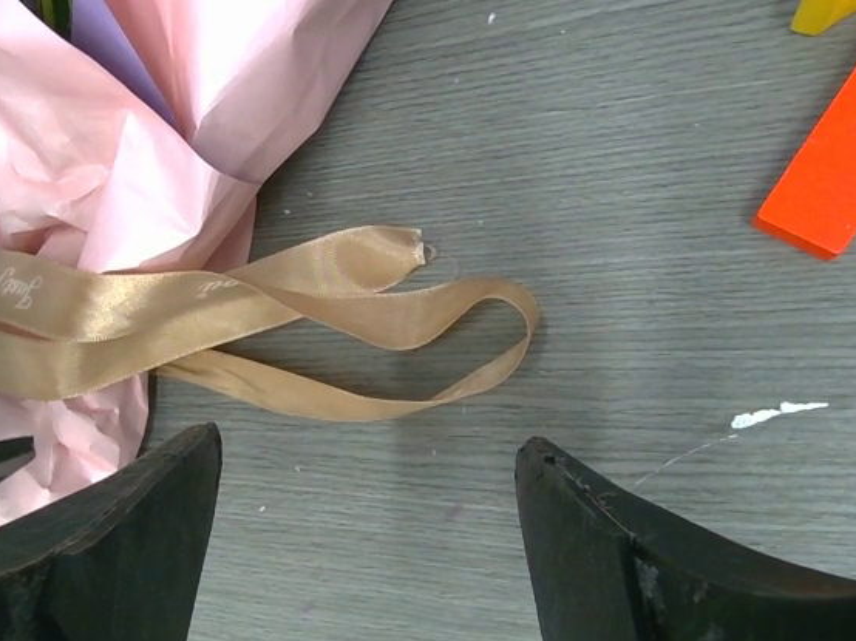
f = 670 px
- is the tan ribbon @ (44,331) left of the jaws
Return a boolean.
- True
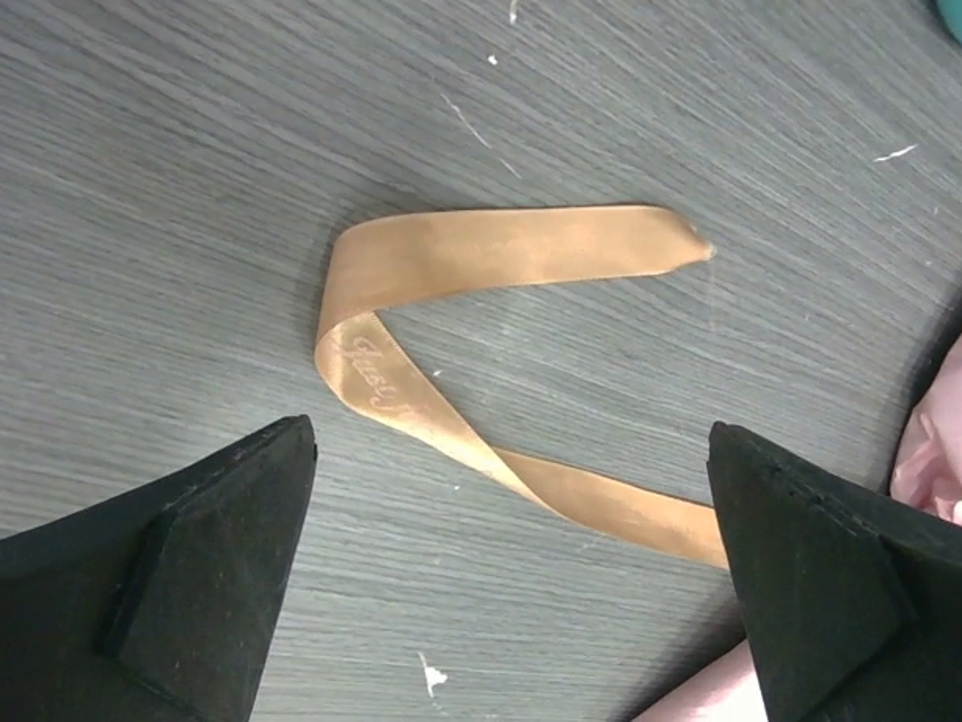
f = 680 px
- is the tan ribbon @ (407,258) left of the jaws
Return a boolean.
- True
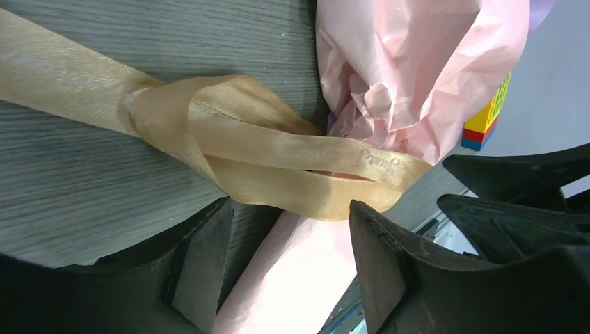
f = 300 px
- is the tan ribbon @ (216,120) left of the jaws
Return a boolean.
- True
